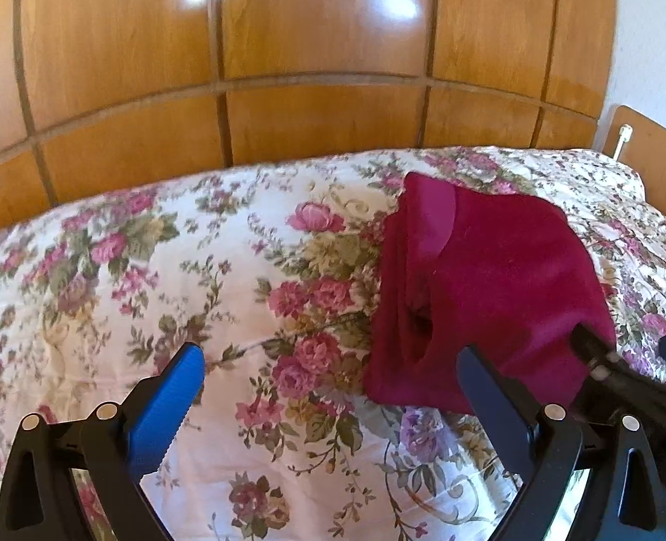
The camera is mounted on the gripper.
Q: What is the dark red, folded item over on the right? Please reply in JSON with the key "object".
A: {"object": "folded cloth"}
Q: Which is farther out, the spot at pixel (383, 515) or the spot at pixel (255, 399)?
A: The spot at pixel (255, 399)
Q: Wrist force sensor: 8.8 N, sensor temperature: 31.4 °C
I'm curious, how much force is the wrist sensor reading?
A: 8.8 N
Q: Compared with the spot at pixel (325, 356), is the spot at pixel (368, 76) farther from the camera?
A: Yes
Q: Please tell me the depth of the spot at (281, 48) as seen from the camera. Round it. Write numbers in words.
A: Seventeen inches
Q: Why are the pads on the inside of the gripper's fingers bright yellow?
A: They're blue, not yellow.
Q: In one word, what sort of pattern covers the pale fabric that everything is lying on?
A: Floral
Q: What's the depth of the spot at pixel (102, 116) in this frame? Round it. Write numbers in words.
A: Fifteen inches
